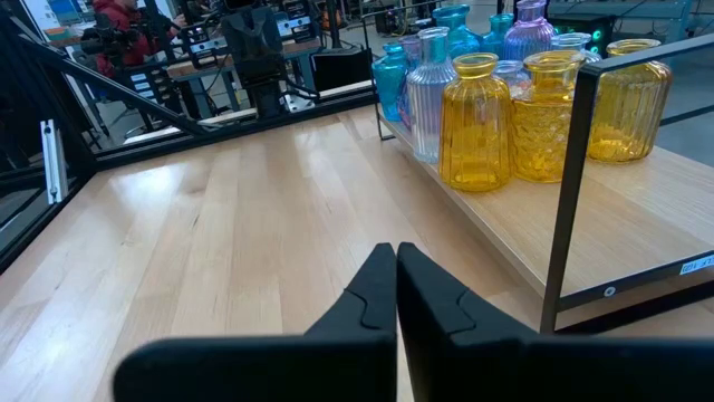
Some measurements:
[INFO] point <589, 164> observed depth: 32.8 cm
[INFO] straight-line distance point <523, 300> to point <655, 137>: 19.7 cm
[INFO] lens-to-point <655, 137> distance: 31.7 cm
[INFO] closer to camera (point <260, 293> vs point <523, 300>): point <523, 300>
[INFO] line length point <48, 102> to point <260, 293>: 58.6 cm
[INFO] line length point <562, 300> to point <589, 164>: 16.8 cm
